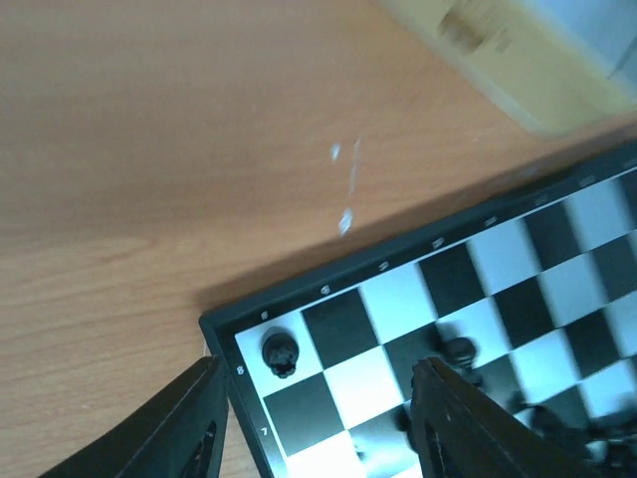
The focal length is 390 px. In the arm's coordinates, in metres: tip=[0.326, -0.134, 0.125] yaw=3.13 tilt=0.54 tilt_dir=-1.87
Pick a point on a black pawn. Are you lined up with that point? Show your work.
Black pawn: at (280, 348)
Spot straight below the gripper: (288, 328)
Offset right in the picture ≈ -0.005 m
Offset up in the picture ≈ -0.009 m
Picture right, in the arm's axes = (cos(yaw), sin(yaw)) = (cos(3.13), sin(3.13)) = (-1.000, 0.012)
Picture up, in the arm's axes = (-sin(yaw), cos(yaw)) = (-0.012, -1.000)
Move = offset right · picture right + offset up · picture up = -0.005 · (-1.000, 0.012) + (-0.009) · (-0.012, -1.000) = (0.005, 0.009) m
Target = tip + move = (0.326, -0.134) + (0.005, 0.009) = (0.331, -0.125) m
Length of the move = √(0.005² + 0.009²) = 0.010 m
Lined up (within 0.02 m)? 0.010 < 0.02, so yes
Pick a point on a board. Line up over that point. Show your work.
Board: at (528, 274)
Spot straight below the gripper: (288, 328)
Offset right in the picture ≈ 0.128 m
Offset up in the picture ≈ 0.024 m
Picture right, in the arm's axes = (cos(yaw), sin(yaw)) = (cos(3.13), sin(3.13)) = (-1.000, 0.012)
Picture up, in the arm's axes = (-sin(yaw), cos(yaw)) = (-0.012, -1.000)
Move = offset right · picture right + offset up · picture up = 0.128 · (-1.000, 0.012) + 0.024 · (-0.012, -1.000) = (-0.128, -0.022) m
Target = tip + move = (0.326, -0.134) + (-0.128, -0.022) = (0.198, -0.156) m
Length of the move = √((-0.128)² + (-0.022)²) = 0.130 m
Lined up before moving (within 0.02 m)? 0.130 ≥ 0.02, so no
